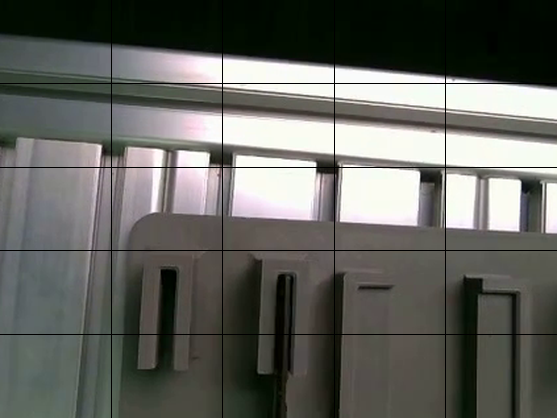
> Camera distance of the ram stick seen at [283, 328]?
15.9 cm
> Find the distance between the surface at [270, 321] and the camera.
16.2 cm
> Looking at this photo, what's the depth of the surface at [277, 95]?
19.5 cm
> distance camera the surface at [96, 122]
18.6 cm
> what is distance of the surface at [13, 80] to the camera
18.4 cm
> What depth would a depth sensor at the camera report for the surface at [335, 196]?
19.8 cm
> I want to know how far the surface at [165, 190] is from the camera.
18.8 cm
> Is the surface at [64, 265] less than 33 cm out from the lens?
Yep
